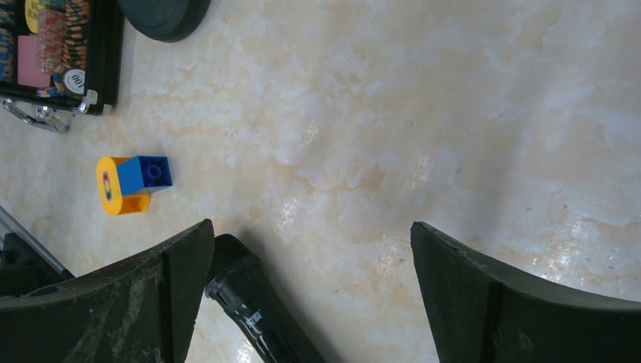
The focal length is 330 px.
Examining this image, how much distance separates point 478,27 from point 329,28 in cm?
10.4

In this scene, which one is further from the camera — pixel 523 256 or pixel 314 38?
pixel 314 38

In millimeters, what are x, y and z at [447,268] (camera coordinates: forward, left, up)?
(107, -42, -28)

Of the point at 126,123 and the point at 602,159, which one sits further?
the point at 126,123

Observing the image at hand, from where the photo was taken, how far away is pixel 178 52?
325mm

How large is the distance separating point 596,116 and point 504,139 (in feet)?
0.149

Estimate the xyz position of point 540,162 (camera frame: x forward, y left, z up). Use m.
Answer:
(0.190, -0.129, 0.012)

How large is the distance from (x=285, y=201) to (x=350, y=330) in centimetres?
11.4

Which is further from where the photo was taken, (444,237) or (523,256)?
(523,256)

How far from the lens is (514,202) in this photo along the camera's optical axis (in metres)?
0.197

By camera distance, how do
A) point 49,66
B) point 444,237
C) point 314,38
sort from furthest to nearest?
point 49,66 > point 314,38 > point 444,237

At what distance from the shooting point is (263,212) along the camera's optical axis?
11.19 inches

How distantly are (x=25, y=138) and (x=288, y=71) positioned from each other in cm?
47.0

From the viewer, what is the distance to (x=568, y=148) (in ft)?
0.601

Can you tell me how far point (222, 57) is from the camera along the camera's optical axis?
299 mm

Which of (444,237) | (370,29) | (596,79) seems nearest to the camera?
(444,237)

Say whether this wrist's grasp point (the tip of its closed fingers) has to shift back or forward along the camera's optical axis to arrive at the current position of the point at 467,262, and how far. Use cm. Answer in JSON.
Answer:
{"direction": "back", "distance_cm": 5.3}

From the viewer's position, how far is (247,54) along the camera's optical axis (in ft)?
0.935

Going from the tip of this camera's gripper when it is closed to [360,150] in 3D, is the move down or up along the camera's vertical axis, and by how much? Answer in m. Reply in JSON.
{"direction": "up", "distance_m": 0.045}

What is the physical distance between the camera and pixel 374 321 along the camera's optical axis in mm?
241

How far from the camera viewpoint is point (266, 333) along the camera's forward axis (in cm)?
24.1

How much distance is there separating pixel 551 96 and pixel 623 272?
0.104 m

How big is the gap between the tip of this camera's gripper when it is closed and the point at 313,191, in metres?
0.112

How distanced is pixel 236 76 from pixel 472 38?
0.193 m

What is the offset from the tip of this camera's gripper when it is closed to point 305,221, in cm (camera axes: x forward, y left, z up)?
(11.6, 0.8, -1.0)

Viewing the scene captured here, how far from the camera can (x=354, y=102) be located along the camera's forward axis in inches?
9.51

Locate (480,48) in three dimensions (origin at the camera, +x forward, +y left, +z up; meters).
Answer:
(0.201, -0.099, 0.084)
